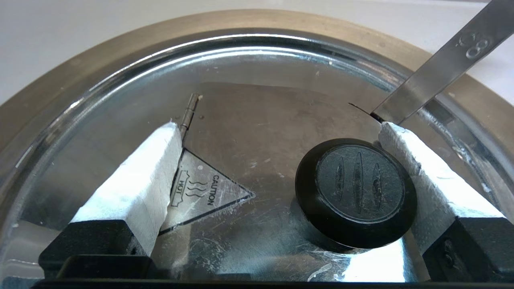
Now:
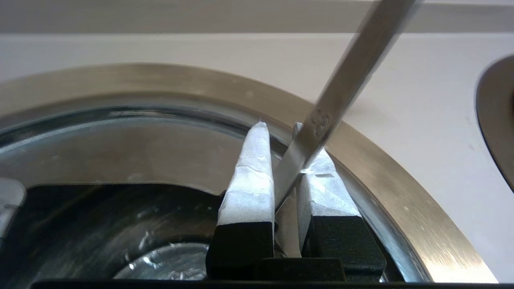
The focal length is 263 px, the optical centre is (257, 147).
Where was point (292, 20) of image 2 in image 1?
out of view
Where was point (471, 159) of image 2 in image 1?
out of view
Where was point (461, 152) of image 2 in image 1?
out of view
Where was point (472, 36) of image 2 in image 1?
out of view
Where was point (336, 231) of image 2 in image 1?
on the gripper
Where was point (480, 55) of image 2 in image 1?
out of view
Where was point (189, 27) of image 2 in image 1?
out of view
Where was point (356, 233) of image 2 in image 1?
on the gripper
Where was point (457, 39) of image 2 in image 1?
out of view
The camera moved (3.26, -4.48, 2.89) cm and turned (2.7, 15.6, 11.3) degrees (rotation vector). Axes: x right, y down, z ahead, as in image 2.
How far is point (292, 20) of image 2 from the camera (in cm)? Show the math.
Match in image 1: out of view, so can't triangulate
Depth ≈ 22.2 cm
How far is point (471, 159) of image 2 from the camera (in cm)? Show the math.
Match in image 1: out of view, so can't triangulate
Depth ≈ 16.3 cm
